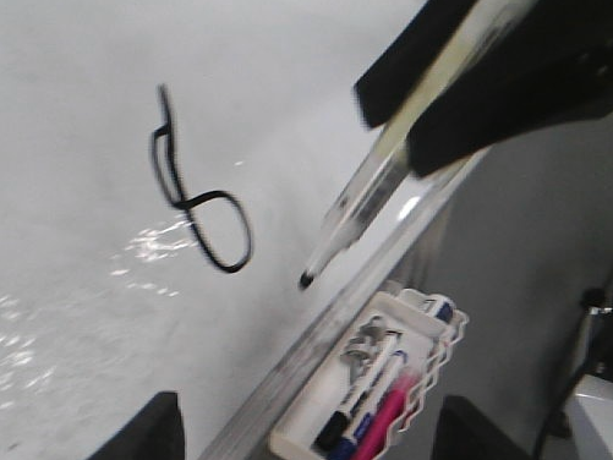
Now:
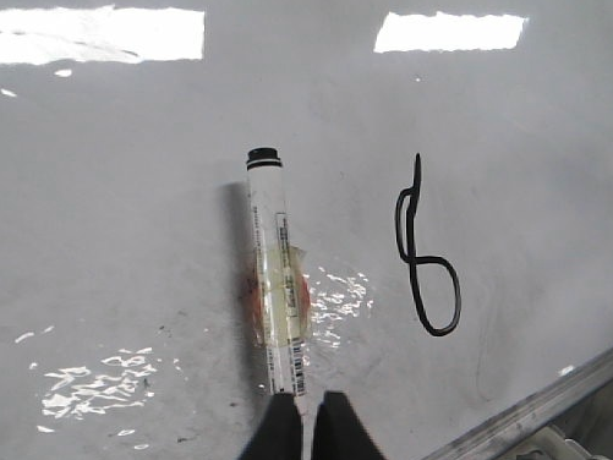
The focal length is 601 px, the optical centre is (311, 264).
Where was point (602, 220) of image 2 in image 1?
hidden
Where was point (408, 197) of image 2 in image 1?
[163, 138]
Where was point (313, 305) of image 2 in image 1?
[80, 298]
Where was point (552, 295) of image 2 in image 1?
[343, 186]
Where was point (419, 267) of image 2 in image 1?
[195, 209]
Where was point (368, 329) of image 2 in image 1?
[155, 297]
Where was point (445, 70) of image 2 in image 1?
out of view
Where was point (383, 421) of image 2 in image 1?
[199, 379]
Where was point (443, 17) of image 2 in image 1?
out of view
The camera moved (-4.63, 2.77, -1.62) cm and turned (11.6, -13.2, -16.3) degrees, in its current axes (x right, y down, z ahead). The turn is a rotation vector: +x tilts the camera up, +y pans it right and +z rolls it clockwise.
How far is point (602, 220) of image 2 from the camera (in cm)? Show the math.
Match in image 1: hidden, so can't triangulate
Depth ≈ 46.0 cm
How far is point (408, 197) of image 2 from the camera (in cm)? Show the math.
Match in image 1: (163, 138)
Lens distortion: small
Without the rotation = (163, 138) rotated by (-11.6, 13.2, 16.3) degrees = (327, 247)
Parallax in x = 327 − 408 = -81 px
Pixels from centre = 327 − 311 = 16 px
Depth = (focal length × move right − pixels from centre × move ahead) ÷ parallax = (601 × (-4.63) − 16 × (-1.62)) ÷ (-81) = (-2782.63 − (-25.92)) ÷ (-81) = -2756.71 ÷ (-81) = 34.0 cm
